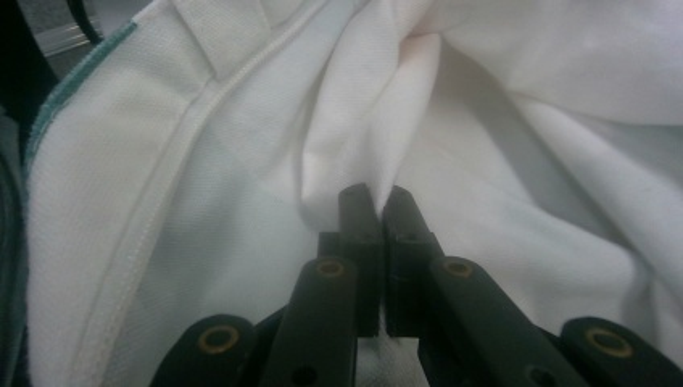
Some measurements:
foreground pick, the spot at <535, 16> vs the spot at <111, 120>	the spot at <111, 120>
foreground pick, the spot at <479, 78> vs the spot at <237, 237>	the spot at <237, 237>
depth to the spot at <637, 323>	13.1 cm
